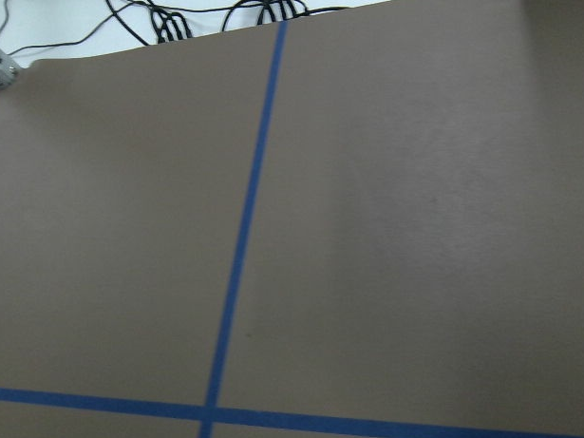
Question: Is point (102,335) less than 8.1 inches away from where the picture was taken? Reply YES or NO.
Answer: NO

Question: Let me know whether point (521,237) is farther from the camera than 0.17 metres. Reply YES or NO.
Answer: YES

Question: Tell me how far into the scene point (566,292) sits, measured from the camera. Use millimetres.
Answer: Somewhere near 286 millimetres.

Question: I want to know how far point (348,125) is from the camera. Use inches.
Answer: 15.5 inches, roughly.

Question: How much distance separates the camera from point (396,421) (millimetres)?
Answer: I'd say 281 millimetres.

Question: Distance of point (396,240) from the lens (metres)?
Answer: About 0.334 metres from the camera.

